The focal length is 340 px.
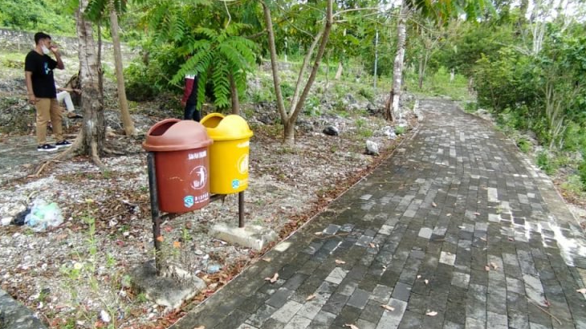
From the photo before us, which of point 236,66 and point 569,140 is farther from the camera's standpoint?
point 569,140

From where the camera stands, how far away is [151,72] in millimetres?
8940

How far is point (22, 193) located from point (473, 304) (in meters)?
4.68

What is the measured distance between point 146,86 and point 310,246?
299 inches

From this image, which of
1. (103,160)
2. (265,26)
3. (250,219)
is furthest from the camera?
(265,26)

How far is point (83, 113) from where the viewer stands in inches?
189

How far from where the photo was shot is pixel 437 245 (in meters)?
3.55

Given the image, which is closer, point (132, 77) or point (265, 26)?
point (265, 26)

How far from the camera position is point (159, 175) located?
8.05 feet

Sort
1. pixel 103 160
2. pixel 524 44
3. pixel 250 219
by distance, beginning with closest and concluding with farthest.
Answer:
pixel 250 219
pixel 103 160
pixel 524 44

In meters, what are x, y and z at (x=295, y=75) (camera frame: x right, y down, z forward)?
(0.08, -4.66, 17.74)

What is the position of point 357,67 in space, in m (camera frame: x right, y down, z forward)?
(4.26, -6.41, 22.69)

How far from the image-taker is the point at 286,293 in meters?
2.68

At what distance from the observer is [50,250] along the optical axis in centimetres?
293

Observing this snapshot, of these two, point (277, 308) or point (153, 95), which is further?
point (153, 95)

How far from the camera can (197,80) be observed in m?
6.22

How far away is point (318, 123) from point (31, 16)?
22135 mm

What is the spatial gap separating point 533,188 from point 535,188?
9cm

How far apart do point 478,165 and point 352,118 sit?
498 centimetres

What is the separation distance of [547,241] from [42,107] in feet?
23.3

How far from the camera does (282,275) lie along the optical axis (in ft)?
9.54

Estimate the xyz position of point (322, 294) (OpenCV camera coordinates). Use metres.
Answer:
(0.23, 1.03, 2.68)

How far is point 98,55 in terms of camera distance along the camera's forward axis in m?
4.94
